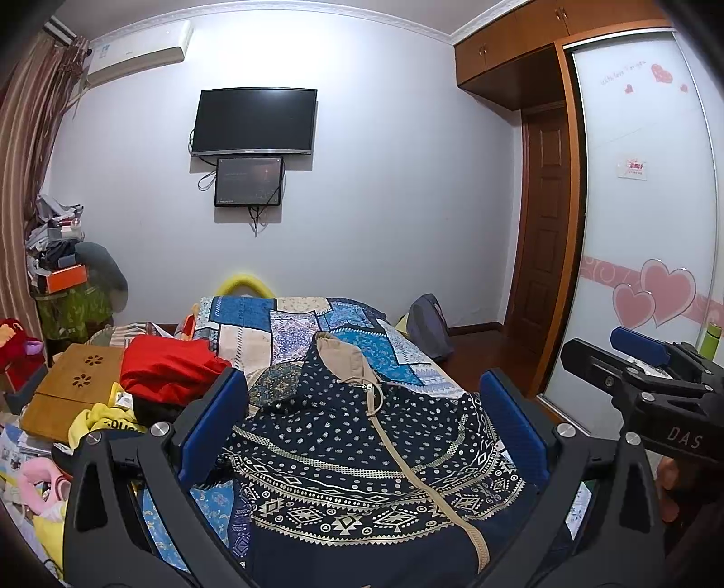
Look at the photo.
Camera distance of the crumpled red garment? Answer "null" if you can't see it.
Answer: 416 mm
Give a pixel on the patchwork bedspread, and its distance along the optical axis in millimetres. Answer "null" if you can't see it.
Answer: 294,325, 921 mm
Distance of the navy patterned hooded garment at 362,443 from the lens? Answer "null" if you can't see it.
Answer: 428 mm
